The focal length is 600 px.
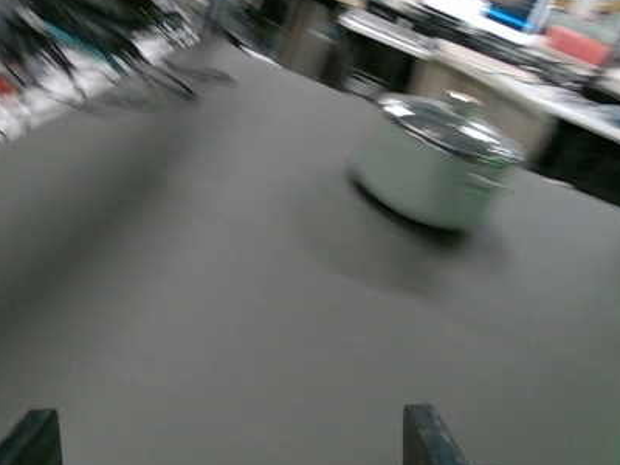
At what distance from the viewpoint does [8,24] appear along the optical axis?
37.07 inches

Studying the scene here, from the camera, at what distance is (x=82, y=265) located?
599 millimetres

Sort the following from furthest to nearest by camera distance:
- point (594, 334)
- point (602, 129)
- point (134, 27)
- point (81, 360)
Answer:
point (602, 129), point (134, 27), point (594, 334), point (81, 360)

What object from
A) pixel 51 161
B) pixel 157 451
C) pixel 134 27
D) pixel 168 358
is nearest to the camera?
pixel 157 451

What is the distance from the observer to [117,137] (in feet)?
2.792

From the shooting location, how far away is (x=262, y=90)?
1261mm

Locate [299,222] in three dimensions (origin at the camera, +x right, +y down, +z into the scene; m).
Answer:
(-0.016, -0.014, 0.842)

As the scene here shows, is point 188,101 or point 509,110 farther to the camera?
point 509,110

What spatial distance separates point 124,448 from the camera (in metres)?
0.449

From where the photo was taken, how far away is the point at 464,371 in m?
0.696

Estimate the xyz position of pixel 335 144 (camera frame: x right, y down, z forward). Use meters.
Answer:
(0.047, -0.167, 1.149)

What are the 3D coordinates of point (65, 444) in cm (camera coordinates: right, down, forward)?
(-17.9, 15.5, 43.2)

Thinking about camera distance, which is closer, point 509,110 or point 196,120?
point 196,120

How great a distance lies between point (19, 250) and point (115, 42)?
612mm

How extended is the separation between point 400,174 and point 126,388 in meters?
0.574

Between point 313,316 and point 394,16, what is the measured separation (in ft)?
7.641

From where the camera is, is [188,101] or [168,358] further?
[188,101]

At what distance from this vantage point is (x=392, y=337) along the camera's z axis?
69.8 centimetres

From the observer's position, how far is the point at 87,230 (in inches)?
25.46

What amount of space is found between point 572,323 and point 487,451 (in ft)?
1.201

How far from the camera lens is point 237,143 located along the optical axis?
98.4 centimetres

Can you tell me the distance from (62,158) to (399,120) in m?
0.491

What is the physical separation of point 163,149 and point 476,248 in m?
0.518
